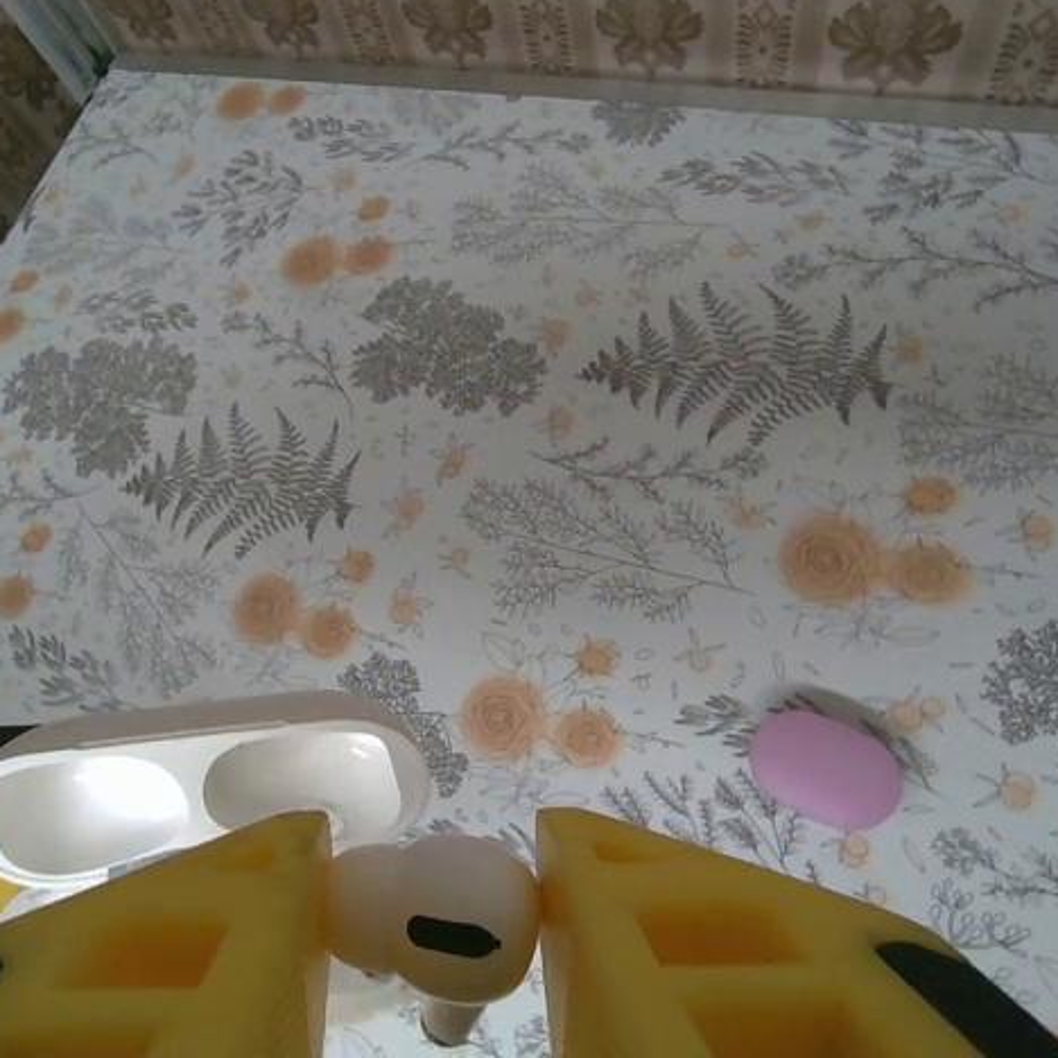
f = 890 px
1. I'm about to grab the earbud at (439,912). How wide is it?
2.0 cm
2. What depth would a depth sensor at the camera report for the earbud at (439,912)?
8.6 cm
